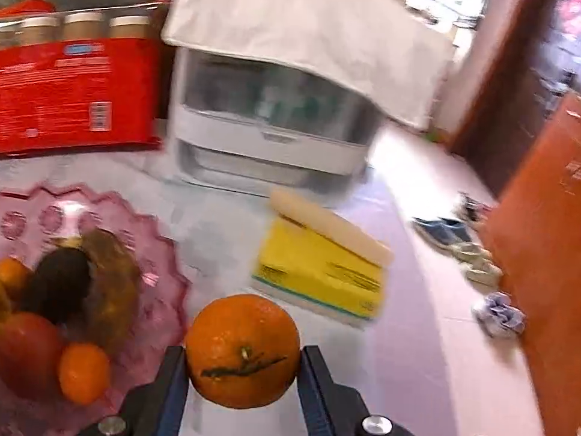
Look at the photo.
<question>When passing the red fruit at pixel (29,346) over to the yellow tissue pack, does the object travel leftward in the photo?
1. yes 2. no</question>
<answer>2</answer>
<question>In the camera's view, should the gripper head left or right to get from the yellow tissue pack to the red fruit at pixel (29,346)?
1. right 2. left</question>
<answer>2</answer>
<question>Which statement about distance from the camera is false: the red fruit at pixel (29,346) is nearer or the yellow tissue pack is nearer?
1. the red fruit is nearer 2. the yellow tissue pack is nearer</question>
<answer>2</answer>
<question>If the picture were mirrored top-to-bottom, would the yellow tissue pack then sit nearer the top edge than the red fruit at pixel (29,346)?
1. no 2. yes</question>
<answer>1</answer>
